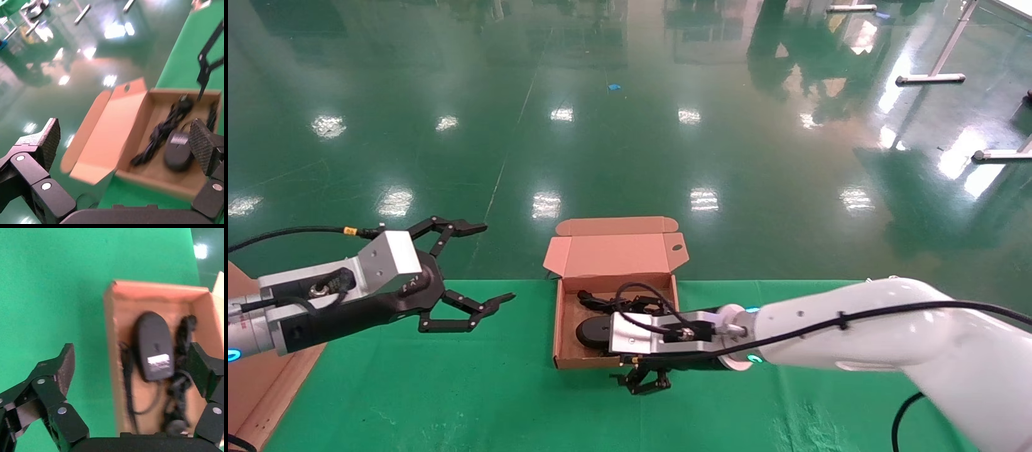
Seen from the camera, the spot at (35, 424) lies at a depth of 25.5cm.
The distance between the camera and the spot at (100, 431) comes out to 27.8cm.
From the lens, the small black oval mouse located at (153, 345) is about 30.3cm away.
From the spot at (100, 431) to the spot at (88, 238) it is 30.8cm.
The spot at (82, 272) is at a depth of 32.8cm.
